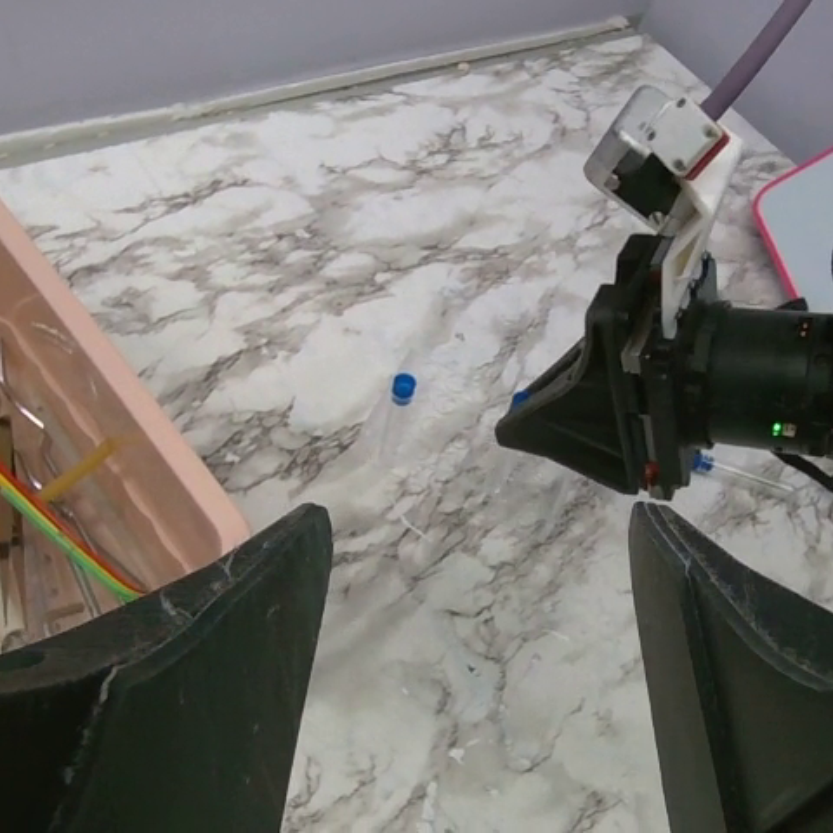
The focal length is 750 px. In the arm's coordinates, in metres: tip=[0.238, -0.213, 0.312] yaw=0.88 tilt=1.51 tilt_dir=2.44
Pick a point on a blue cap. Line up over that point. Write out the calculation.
Blue cap: pixel (403, 382)
Where the gripper would land: (377, 797)
Gap right in the image ≈ -0.013 m, after correcting for the viewing angle (in raw pixels, the point is right of the landing spot)
Gap up in the image ≈ 0.194 m
Image right, in the arm's axes = (cos(yaw), sin(yaw)) = (cos(0.88), sin(0.88)) = (0.637, 0.771)
Image up, in the arm's axes = (-sin(yaw), cos(yaw)) = (-0.771, 0.637)
Move = gap right × image right + gap up × image up = -0.013 × (0.637, 0.771) + 0.194 × (-0.771, 0.637) = (-0.158, 0.114) m
Goal = tip + move = (0.238, -0.213) + (-0.158, 0.114) = (0.080, -0.099) m
Distance to move = √((-0.158)² + 0.114²) = 0.195 m
Lined up already (within 0.02 m)? 0.195 ≥ 0.02, so no
